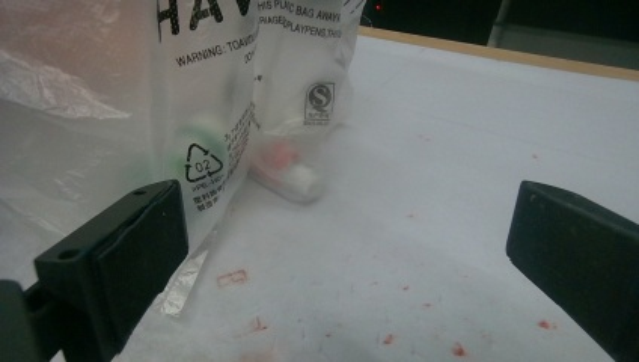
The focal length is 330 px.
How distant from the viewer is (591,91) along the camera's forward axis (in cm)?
28.3

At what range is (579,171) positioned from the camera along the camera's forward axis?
19.8 centimetres

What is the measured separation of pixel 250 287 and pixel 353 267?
48 mm

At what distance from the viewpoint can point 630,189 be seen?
18.3cm

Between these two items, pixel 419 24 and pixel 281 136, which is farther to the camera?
pixel 419 24

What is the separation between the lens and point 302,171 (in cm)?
20.1

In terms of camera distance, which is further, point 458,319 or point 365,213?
point 365,213

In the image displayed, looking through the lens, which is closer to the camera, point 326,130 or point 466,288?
point 466,288

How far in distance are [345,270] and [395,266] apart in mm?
23

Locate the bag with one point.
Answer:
(151,91)

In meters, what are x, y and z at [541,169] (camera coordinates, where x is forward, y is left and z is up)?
(0.199, -0.136, 0.007)

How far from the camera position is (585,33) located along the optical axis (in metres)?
1.261

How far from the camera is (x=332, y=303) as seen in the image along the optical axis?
0.140 m

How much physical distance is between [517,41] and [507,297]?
1.606 m

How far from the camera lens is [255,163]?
0.690 ft

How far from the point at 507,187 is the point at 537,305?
7.5cm

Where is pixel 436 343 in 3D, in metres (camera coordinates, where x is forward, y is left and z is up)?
(0.124, -0.045, -0.062)

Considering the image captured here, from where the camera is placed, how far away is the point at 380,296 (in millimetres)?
140
